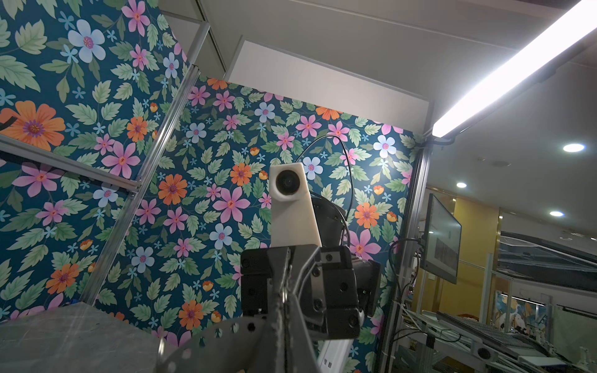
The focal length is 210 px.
The surface at column 154, row 317 sits 73.6 centimeters from the camera.
The surface at column 356, row 77 lies at roughly 98.1 centimeters from the camera.
The surface at column 385, row 221 lies at roughly 76.0 centimeters from the camera.
A straight line from the surface at column 223, row 139 to the surface at column 467, row 25 would be 189.0 centimeters long.
Checking the surface at column 467, row 25 against the surface at column 233, row 218, the one with less depth is the surface at column 233, row 218.
The distance between the camera and the surface at column 373, row 320 comes out to 68.8 centimeters.
